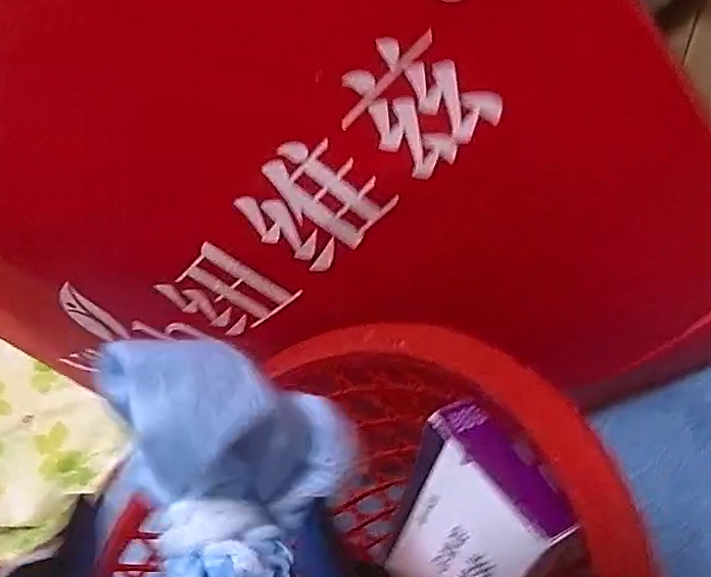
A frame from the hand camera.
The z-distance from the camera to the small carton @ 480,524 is 140 mm.
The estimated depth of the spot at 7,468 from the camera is 927 mm.
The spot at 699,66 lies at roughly 537 mm from the camera.
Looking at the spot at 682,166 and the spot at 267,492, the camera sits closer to the spot at 267,492.
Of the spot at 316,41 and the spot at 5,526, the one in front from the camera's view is the spot at 316,41.
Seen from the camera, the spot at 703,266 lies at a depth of 198 mm.
